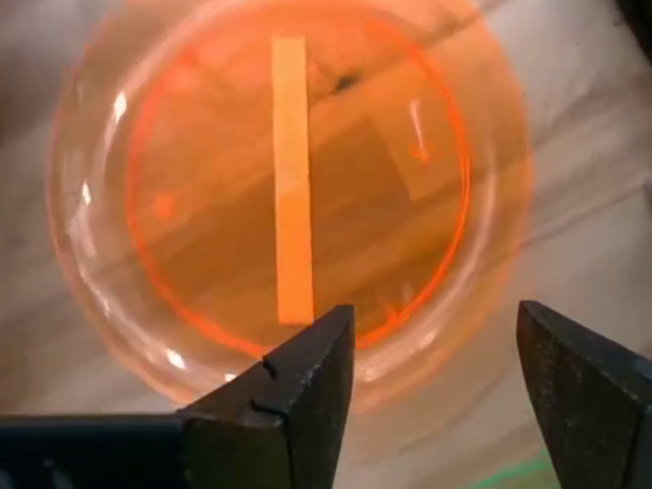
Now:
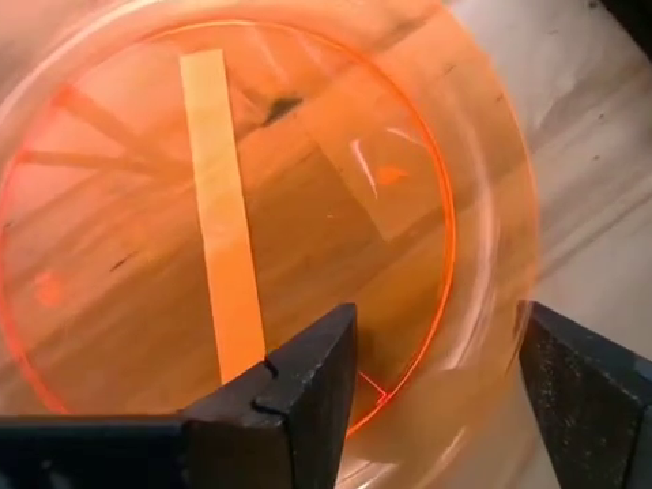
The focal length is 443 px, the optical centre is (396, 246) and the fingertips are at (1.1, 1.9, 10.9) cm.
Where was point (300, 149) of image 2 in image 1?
[355, 118]
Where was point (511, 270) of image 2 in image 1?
[504, 238]
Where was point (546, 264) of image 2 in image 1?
[534, 237]
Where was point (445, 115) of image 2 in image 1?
[472, 106]
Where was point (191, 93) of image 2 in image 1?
[279, 64]
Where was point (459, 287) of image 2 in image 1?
[463, 244]
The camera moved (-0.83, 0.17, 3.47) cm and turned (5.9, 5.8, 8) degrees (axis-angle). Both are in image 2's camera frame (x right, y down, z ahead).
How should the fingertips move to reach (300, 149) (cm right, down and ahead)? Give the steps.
Same point in image 1: (355, 118)
Lens distortion: small
With the camera's turn undone = (355, 118) rotated by (-5.9, -5.8, -8) degrees = (297, 174)
Shift in y = 174 - 149 = 25 px
Pixels from centre = 174 - 246 = -72 px
Depth = (focal length * move down - pixels from centre * move ahead) / shift = (443 * 0.17 - (-72) * 3.47) / 25 = (75.31 - (-249.84)) / 25 = 325.15 / 25 = 13.0 cm
Right of the camera = (x - centre x) * depth / focal length = (300 - 396) * 13.0 / 443 = -2.8 cm
Down from the camera = (y - centre y) * depth / focal length = (149 - 246) * 13.0 / 443 = -2.8 cm
From the fingertips = (right, down, depth) - fingertips = (-2.8, -2.8, 13.0) - (1.1, 1.9, 10.9) = (-3.9, -4.7, 2.1) cm
Would closing now pinch that exact spot? no
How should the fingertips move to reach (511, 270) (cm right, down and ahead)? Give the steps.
Same point in image 1: (504, 238)
Lens distortion: small
With the camera's turn undone = (504, 238) rotated by (-5.9, -5.8, -8) degrees = (459, 272)
Shift in x = 459 - 511 = -52 px
Pixels from centre = 459 - 396 = 63 px
Depth = (focal length * move right - pixels from centre * move ahead) / shift = (443 * (-0.83) - 63 * 3.47) / (-52) = (-367.69 - 218.61) / (-52) = -586.3 / (-52) = 11.3 cm
Right of the camera = (x - centre x) * depth / focal length = (511 - 396) * 11.3 / 443 = 2.9 cm
Down from the camera = (y - centre y) * depth / focal length = (270 - 246) * 11.3 / 443 = 0.6 cm
From the fingertips = (right, down, depth) - fingertips = (2.9, 0.6, 11.3) - (1.1, 1.9, 10.9) = (1.8, -1.3, 0.4) cm
Would closing now pinch that exact spot? maybe
